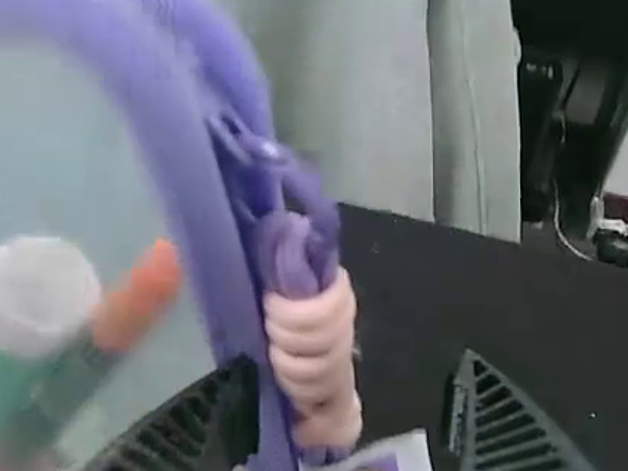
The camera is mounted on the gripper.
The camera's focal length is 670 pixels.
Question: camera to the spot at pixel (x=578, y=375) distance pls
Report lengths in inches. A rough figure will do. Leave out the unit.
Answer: 12

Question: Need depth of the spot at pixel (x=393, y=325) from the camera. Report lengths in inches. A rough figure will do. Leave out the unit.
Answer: 13

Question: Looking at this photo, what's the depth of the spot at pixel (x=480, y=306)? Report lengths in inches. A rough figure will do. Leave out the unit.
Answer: 14

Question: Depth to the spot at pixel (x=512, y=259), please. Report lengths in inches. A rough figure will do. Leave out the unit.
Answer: 15

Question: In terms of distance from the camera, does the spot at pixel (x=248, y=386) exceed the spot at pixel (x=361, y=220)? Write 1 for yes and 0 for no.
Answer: 0

